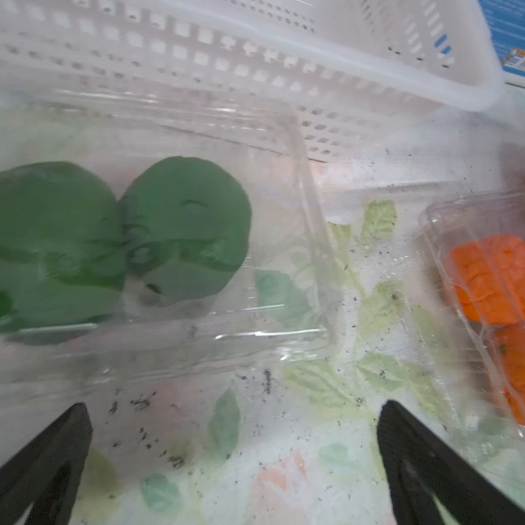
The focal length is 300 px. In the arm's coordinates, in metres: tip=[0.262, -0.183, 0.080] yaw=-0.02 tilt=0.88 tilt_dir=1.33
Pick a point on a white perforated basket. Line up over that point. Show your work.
White perforated basket: at (365, 62)
Going straight down, the gripper lands at: (204, 405)
Offset right in the image ≈ 0.050 m
Offset up in the image ≈ 0.133 m
Image right, in the arm's axes = (cos(yaw), sin(yaw)) = (cos(-0.02), sin(-0.02)) = (1.000, -0.020)
Image up, in the arm's axes = (-sin(yaw), cos(yaw)) = (0.020, 1.000)
Move = offset right * image right + offset up * image up = 0.050 * (1.000, -0.020) + 0.133 * (0.020, 1.000) = (0.053, 0.132) m
Goal = tip + move = (0.262, -0.183) + (0.053, 0.132) = (0.315, -0.051) m
Length of the move = sqrt(0.053^2 + 0.132^2) = 0.142 m
Lined up before moving (within 0.02 m)? 0.142 >= 0.02, so no
